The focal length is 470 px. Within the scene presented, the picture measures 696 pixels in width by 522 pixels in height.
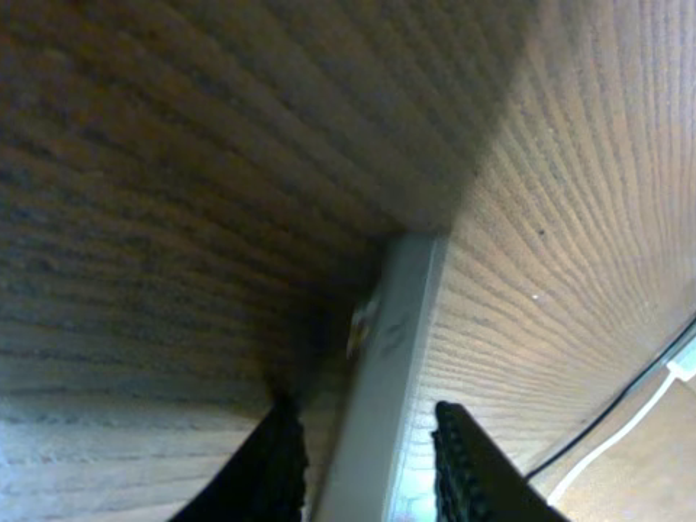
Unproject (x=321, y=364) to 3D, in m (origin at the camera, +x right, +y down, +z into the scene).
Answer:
(-0.005, 0.020, 0.093)

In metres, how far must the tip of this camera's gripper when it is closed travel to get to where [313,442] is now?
0.026

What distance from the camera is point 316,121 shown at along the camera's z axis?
0.056 metres

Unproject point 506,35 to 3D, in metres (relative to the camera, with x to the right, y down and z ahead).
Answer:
(0.022, -0.031, 0.063)

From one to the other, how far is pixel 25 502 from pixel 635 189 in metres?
0.149

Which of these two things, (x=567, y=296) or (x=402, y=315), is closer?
(x=402, y=315)

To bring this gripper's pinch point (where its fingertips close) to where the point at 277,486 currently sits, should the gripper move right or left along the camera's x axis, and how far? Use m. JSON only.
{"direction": "left", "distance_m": 0.016}

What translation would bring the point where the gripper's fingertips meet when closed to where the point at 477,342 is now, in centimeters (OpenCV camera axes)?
(3.1, -1.0, 3.9)

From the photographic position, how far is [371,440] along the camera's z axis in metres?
0.076

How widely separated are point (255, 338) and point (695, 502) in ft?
3.413

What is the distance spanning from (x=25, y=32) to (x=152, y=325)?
1.46 inches

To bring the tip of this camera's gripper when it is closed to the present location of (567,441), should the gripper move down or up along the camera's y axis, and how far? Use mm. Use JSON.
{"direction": "down", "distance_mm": 145}

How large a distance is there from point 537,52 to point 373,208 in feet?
0.112

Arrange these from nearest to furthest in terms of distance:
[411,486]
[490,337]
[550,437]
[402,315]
[402,315] < [490,337] < [411,486] < [550,437]

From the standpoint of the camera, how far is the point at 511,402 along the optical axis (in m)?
0.204

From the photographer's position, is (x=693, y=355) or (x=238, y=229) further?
(x=693, y=355)

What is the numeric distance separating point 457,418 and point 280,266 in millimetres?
42

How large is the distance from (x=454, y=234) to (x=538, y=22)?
0.038 m

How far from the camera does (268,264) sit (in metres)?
0.068

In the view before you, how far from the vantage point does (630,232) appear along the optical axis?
0.480 ft

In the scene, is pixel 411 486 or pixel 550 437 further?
pixel 550 437

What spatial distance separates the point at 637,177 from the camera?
12.1 centimetres

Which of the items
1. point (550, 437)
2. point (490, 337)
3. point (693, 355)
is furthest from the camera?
point (693, 355)

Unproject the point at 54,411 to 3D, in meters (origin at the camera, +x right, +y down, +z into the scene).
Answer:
(-0.038, 0.020, 0.064)

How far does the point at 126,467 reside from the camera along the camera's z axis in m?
0.081

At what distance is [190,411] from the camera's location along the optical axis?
8.0 centimetres

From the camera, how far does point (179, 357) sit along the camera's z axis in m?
0.071
